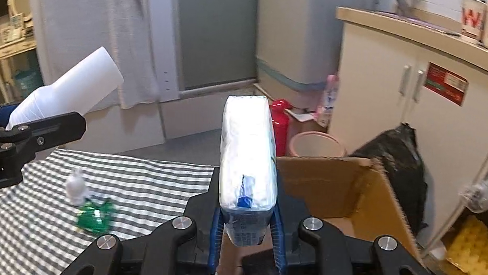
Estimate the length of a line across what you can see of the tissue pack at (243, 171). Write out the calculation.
True size ~ 2.0 cm
Edge pixels: (219, 171), (276, 171)
Size in the image = 276 - 219 = 57 px
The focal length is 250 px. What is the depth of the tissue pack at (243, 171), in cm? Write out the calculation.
Distance = focal length * true size / size in the image = 250 * 2.0 / 57 = 8.8 cm
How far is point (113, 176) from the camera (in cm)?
45.2
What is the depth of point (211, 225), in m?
0.077
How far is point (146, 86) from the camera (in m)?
1.205
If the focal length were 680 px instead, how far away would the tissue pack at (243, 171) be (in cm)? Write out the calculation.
Distance = focal length * true size / size in the image = 680 * 2.0 / 57 = 23.9 cm
